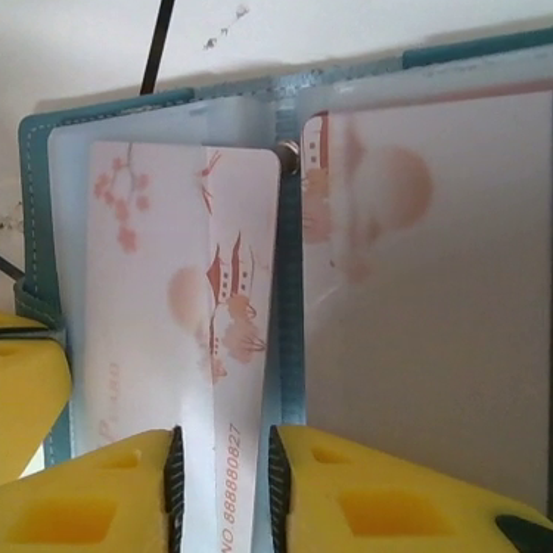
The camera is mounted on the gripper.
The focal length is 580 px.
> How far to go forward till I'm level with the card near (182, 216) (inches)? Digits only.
1.4
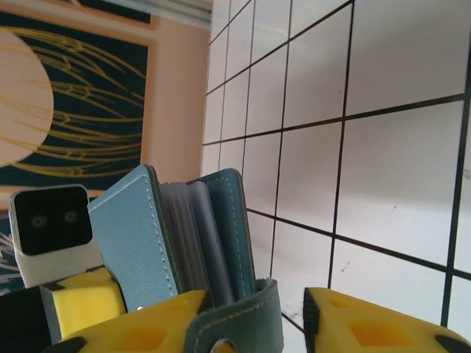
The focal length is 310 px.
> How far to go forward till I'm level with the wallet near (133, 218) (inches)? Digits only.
1.1
